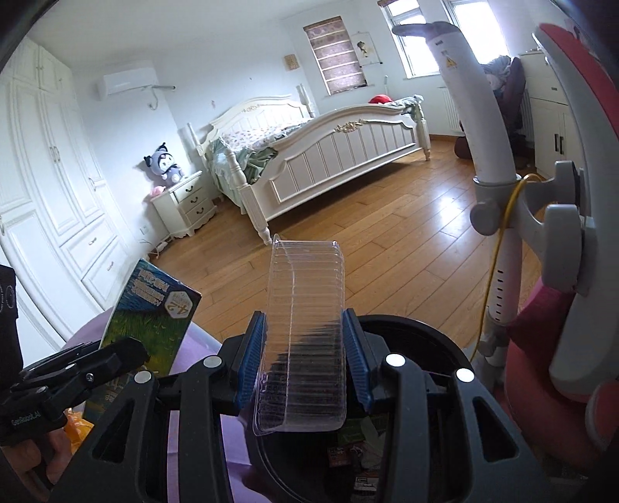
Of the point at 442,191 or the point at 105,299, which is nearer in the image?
the point at 105,299

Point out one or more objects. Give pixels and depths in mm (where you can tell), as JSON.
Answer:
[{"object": "bin", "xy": [426, 348], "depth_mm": 264}, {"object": "clear plastic tray", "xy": [306, 341]}]

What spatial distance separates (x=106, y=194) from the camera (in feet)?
5.40

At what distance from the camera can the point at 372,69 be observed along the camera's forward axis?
2682 mm

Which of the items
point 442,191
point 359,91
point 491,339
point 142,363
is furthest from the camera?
point 359,91

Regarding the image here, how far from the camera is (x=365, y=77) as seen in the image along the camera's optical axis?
286.9cm

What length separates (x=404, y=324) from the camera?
28.6 centimetres

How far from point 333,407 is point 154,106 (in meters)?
3.62

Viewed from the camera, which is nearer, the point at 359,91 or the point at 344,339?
the point at 344,339

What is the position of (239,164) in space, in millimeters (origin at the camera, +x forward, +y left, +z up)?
(1374, 404, 592)

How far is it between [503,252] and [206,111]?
364.0 centimetres

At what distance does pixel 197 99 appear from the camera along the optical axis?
101.68 inches

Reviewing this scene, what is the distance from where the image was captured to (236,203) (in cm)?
207.4

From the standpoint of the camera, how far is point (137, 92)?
194.9 cm

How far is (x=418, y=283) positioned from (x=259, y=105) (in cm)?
333.5

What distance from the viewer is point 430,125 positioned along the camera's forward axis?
8.363 ft

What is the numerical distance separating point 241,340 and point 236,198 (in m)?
1.96

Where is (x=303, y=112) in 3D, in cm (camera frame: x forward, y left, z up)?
(328.3, 1.2, 231.9)
